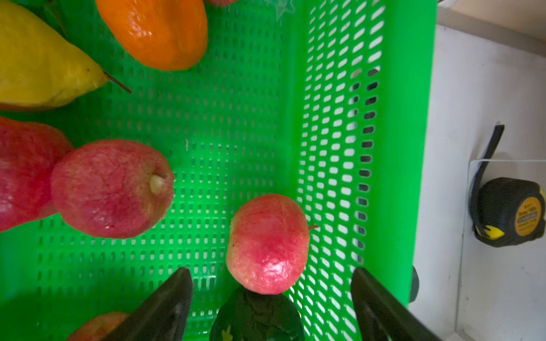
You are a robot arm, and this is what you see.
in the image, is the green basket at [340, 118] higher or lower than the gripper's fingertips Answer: higher
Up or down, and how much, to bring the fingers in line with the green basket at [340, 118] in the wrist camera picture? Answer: 2.4 inches up
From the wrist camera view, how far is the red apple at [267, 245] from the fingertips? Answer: 0.9 inches
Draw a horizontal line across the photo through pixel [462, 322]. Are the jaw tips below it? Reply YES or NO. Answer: NO
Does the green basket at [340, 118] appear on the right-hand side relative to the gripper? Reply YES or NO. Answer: YES
